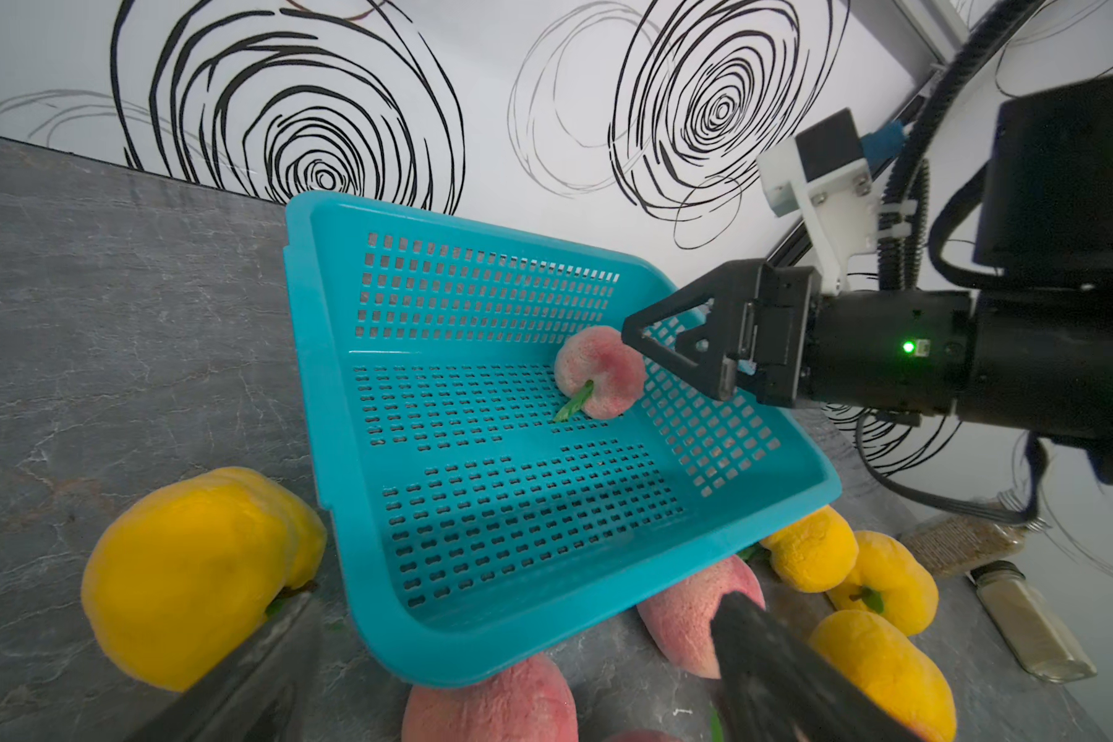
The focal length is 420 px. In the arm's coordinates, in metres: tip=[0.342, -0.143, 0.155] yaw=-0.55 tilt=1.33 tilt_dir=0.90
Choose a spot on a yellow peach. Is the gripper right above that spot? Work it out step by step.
Yellow peach: pixel (195, 571)
Spot straight below the gripper: (447, 670)
Offset right in the picture: about -0.082 m
Offset up in the picture: about 0.027 m
Picture right, in the arm's axes = (cos(yaw), sin(yaw)) = (cos(-0.55), sin(-0.55)) = (0.853, -0.523)
Picture up, in the arm's axes = (-sin(yaw), cos(yaw)) = (0.523, 0.853)
Move = offset right * picture right + offset up * picture up = -0.082 * (0.853, -0.523) + 0.027 * (0.523, 0.853) = (-0.056, 0.066) m
Target = tip + move = (0.342, -0.143) + (-0.056, 0.066) = (0.286, -0.077) m
Length of the move = sqrt((-0.056)^2 + 0.066^2) = 0.087 m
Lined up (within 0.02 m)? 0.087 >= 0.02, so no
